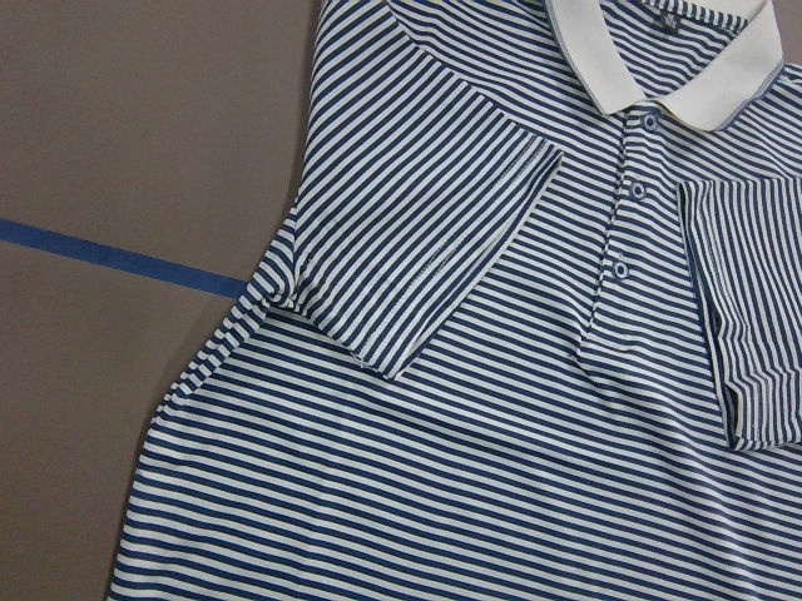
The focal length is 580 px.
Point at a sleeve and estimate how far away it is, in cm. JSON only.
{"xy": [742, 226], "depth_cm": 37.4}
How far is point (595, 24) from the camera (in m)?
0.37
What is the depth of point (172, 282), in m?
0.29
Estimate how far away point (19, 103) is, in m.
0.28
